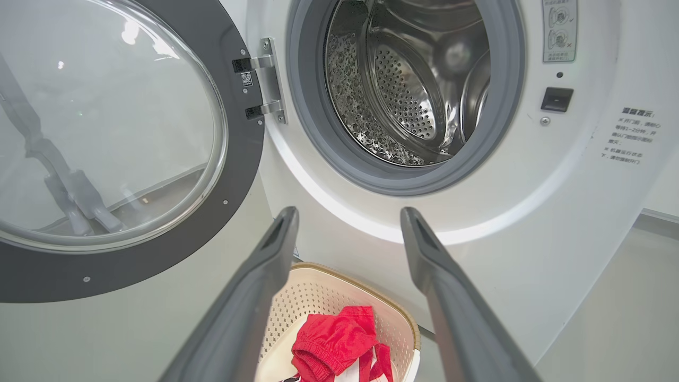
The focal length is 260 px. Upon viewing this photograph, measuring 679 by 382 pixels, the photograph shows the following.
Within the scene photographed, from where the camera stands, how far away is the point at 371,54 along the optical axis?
652 mm

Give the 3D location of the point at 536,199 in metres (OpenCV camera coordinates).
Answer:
(0.207, 0.009, 0.268)

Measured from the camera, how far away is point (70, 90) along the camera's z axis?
0.253 meters

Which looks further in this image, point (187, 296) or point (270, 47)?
point (187, 296)

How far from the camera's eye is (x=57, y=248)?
0.942ft

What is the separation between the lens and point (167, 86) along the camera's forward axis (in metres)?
0.314

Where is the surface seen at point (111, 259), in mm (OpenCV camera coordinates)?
(-297, 90, 332)

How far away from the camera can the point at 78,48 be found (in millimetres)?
246

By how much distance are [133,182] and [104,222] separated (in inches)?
2.30

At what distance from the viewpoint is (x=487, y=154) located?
0.943 ft

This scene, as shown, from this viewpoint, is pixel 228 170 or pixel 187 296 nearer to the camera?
pixel 228 170

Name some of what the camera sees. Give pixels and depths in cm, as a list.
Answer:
- door hinge (262, 79): 41.3 cm

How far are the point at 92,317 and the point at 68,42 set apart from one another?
2.079 feet

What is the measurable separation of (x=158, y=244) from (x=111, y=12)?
0.285 meters

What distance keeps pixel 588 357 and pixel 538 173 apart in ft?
1.453

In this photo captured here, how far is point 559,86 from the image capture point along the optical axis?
0.222 metres

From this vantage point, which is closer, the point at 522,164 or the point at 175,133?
the point at 522,164

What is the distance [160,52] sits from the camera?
0.297 meters
